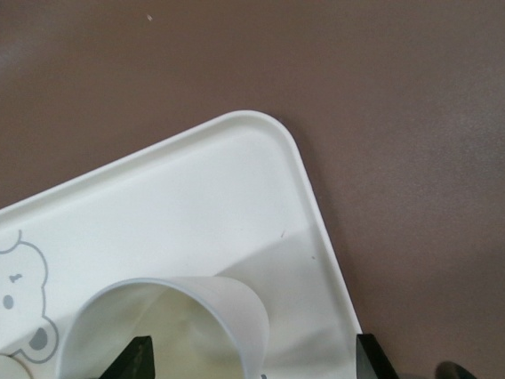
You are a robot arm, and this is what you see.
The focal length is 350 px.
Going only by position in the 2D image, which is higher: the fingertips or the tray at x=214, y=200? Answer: The tray at x=214, y=200.
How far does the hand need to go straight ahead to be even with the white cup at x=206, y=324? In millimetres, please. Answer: 40 millimetres.
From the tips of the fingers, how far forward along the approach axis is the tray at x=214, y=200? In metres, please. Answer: 0.054 metres.
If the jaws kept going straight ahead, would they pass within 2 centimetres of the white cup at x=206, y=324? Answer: No.
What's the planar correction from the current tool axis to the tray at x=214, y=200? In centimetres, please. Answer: Left by 2.6 centimetres, up by 6.3 centimetres.
